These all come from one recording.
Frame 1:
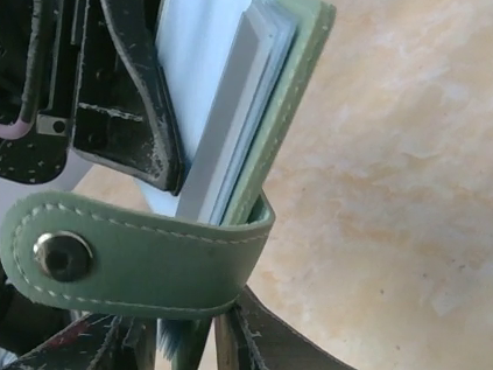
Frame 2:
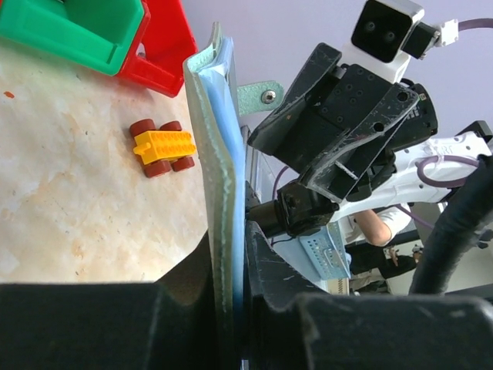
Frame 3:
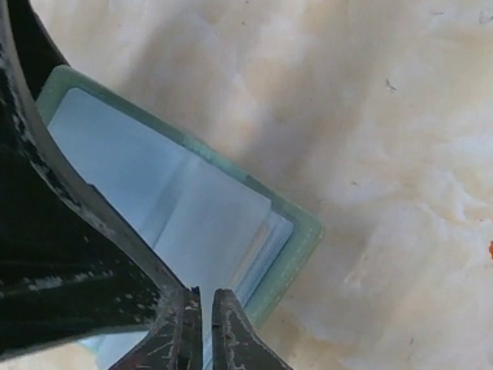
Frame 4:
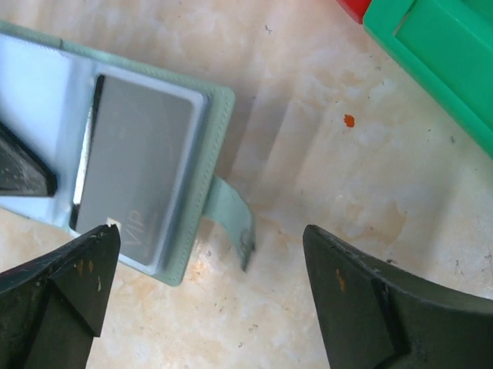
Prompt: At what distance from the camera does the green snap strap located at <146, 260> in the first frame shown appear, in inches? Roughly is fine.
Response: 4 inches

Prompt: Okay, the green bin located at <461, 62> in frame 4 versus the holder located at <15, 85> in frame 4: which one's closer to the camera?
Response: the green bin

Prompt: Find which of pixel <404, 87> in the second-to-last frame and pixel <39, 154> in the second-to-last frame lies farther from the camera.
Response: pixel <404, 87> in the second-to-last frame

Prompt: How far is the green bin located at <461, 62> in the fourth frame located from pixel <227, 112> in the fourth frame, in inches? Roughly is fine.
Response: 3 inches

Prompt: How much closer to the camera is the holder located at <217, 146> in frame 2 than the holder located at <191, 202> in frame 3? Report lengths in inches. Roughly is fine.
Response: 5 inches

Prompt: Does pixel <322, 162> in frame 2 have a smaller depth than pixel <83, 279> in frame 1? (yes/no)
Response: no

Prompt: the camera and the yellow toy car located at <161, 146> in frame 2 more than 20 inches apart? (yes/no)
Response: no

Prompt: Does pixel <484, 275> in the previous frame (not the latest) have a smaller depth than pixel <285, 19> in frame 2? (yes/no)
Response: yes

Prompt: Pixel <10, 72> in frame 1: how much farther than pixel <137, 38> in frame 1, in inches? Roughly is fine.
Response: 4 inches

